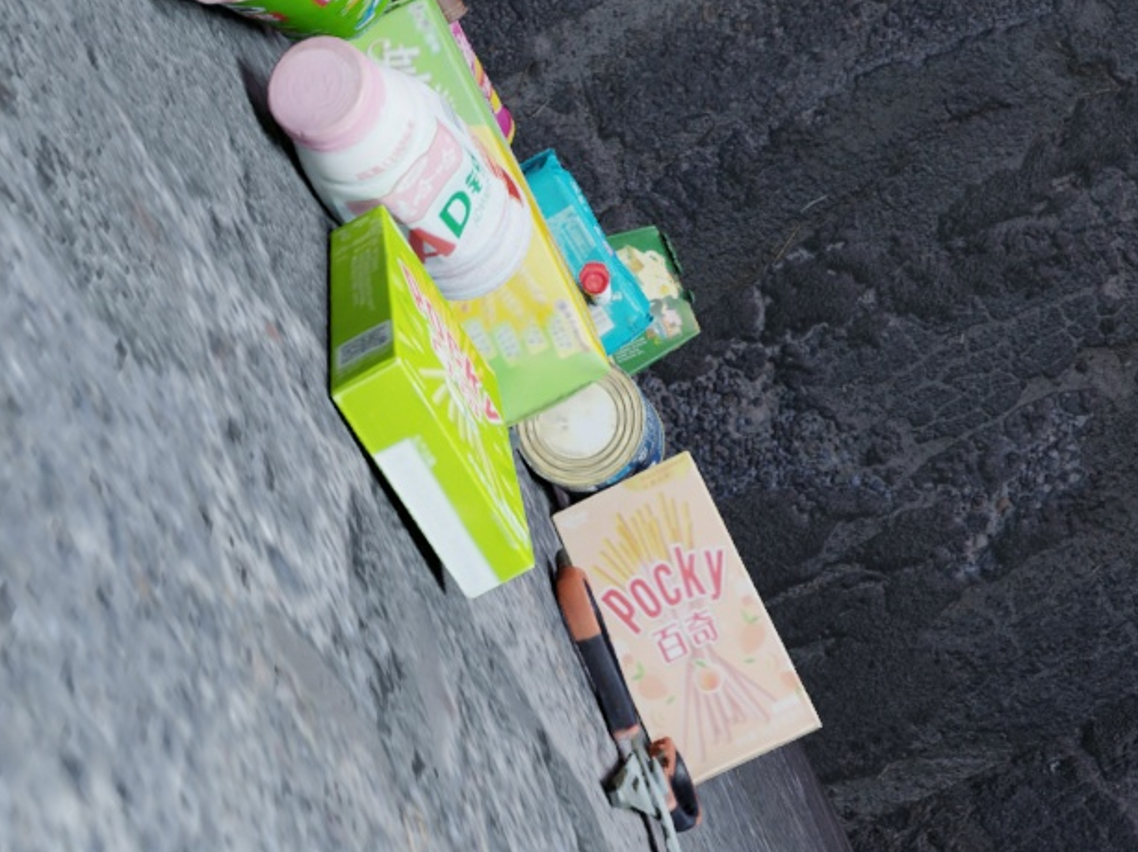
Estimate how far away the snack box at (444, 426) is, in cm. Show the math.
Endpoints: (331, 238), (534, 562)
True size ≈ 13.3 cm
Size in pixels = √((534 - 331)² + (562 - 238)²) = 382 px
Focal length ≈ 1700 px
Distance from the camera = focal length × true size / size in pixels = 1700 × 13.3 / 382 = 59.2 cm
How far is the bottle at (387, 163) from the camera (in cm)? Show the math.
Endpoints: (271, 71), (527, 256)
True size ≈ 13.0 cm
Size in pixels = √((527 - 271)² + (256 - 71)²) = 316 px
Distance from the camera = focal length × true size / size in pixels = 1700 × 13.0 / 316 = 69.9 cm
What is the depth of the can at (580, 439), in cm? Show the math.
Endpoints: (532, 473), (651, 405)
True size ≈ 7.8 cm
Size in pixels = √((651 - 532)² + (473 - 405)²) = 137 px
Distance from the camera = focal length × true size / size in pixels = 1700 × 7.8 / 137 = 96.8 cm
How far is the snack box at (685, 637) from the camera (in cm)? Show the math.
Endpoints: (616, 484), (750, 759)
True size ≈ 16.3 cm
Size in pixels = √((750 - 616)² + (759 - 484)²) = 306 px
Distance from the camera = focal length × true size / size in pixels = 1700 × 16.3 / 306 = 90.6 cm
